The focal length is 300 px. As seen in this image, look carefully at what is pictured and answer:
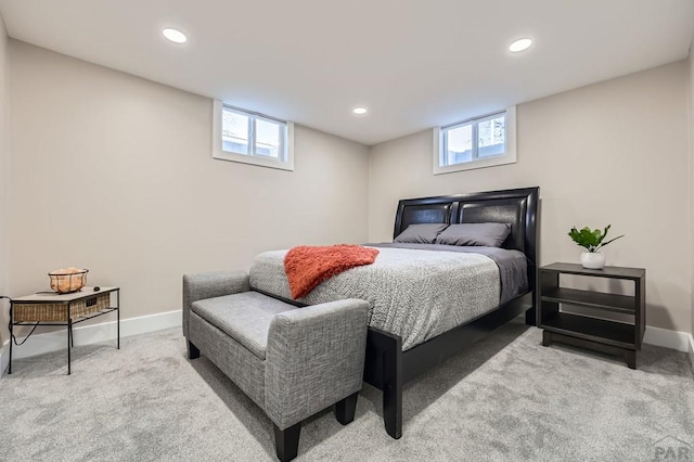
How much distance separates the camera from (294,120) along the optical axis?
3.86 metres

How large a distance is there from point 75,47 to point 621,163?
4.72m

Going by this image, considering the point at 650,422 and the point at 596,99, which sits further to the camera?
the point at 596,99

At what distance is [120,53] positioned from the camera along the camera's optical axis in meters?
2.40

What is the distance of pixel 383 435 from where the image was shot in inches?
55.1

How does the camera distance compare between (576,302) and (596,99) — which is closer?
(576,302)

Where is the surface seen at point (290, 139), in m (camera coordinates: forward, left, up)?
(3.89, 0.75, 1.20)

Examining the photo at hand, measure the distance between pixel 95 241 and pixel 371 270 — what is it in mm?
2503

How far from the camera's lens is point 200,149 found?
10.3 feet

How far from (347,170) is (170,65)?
8.64ft

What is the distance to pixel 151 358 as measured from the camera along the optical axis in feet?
7.32

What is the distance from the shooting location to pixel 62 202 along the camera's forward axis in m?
2.43

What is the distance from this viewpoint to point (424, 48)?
2.33 m

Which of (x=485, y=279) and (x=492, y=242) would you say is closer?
(x=485, y=279)

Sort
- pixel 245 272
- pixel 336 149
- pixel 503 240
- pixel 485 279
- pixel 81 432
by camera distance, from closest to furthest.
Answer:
pixel 81 432 → pixel 485 279 → pixel 245 272 → pixel 503 240 → pixel 336 149

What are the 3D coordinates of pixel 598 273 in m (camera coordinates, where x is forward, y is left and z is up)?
(2.27, -1.93, -0.33)

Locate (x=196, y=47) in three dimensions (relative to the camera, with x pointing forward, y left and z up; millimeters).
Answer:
(2318, 1176, 1440)

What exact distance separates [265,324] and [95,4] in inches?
90.2

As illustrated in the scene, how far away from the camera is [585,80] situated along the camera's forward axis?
110 inches

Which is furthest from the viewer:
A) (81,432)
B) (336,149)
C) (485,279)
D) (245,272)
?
(336,149)

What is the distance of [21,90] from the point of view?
7.46 ft

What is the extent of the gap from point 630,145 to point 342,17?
2.74 metres

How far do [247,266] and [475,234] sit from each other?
2.57 meters
